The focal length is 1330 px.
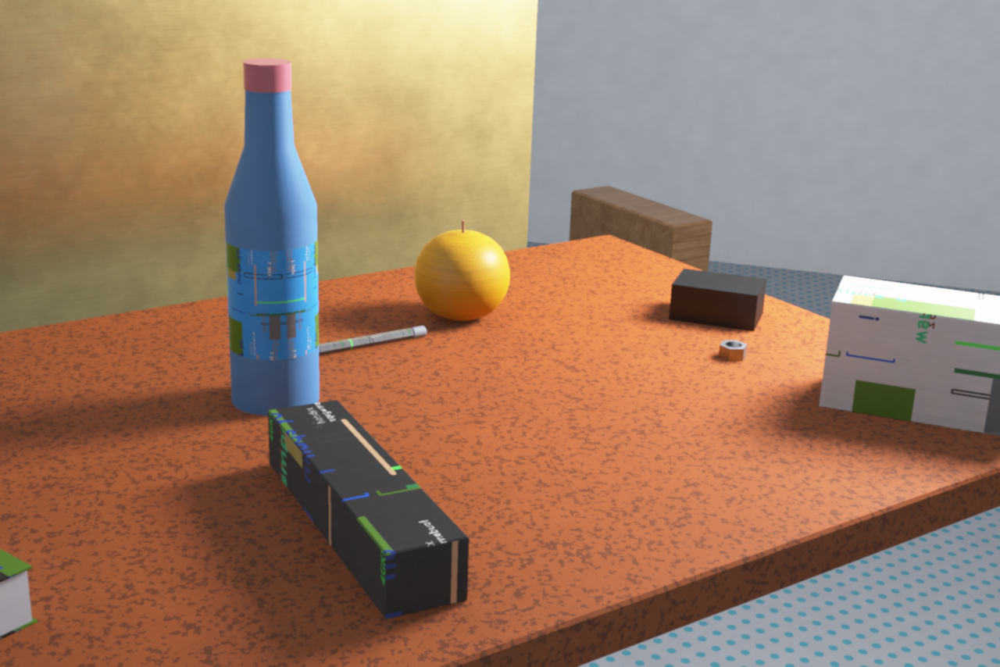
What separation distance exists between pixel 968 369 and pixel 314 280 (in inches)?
17.42

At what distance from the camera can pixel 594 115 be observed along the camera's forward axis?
379.5 cm

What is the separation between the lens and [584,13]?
3.709 m

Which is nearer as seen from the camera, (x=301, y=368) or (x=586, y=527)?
(x=586, y=527)

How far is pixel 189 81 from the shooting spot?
1.211m

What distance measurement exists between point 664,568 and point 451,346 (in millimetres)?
356

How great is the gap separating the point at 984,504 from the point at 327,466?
425 mm

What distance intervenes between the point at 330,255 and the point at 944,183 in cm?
266.1

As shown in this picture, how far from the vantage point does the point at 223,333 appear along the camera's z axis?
3.403ft

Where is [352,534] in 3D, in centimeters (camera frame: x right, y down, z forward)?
(-7.6, 10.4, 68.8)

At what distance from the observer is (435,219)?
55.57 inches

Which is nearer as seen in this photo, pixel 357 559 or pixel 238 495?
pixel 357 559

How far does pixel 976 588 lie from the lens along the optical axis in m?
2.136

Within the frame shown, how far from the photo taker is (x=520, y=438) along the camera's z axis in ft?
2.850

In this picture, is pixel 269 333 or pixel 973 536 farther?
pixel 973 536

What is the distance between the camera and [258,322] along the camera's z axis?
86.7 centimetres

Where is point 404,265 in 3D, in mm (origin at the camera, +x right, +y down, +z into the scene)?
(-102, -73, 1406)
